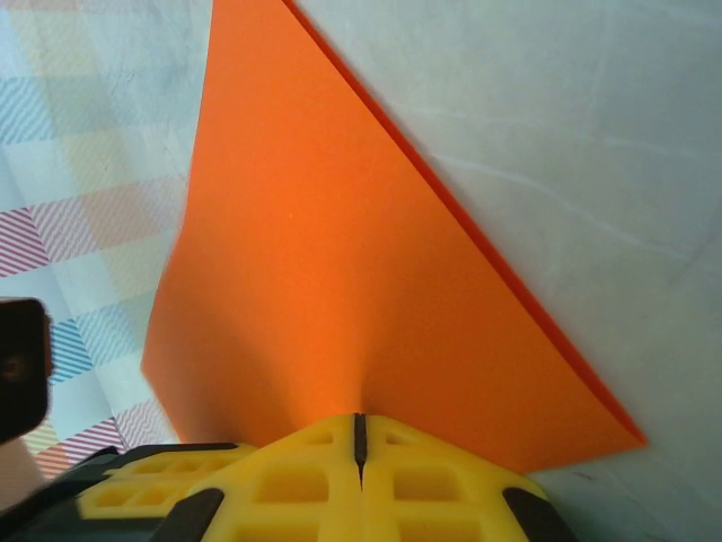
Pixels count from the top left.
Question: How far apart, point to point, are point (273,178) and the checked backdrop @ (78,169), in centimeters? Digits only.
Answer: 20.2

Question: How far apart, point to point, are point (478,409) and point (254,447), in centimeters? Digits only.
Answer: 10.1

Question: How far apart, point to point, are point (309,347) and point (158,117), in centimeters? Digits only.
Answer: 8.0

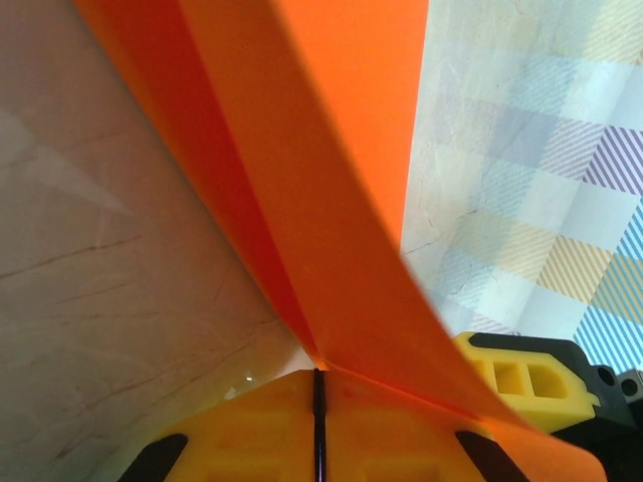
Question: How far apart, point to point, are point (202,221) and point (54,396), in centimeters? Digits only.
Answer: 3.2

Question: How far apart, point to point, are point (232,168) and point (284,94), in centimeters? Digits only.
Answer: 1.4

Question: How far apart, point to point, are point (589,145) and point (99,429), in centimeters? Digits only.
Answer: 55.1

